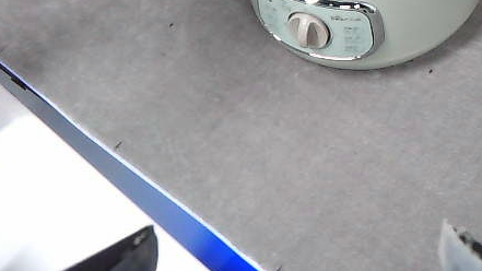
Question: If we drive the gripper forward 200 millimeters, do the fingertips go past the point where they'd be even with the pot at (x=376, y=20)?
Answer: no

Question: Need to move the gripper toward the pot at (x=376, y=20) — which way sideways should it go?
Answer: right

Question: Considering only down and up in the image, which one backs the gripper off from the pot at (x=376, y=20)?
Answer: down

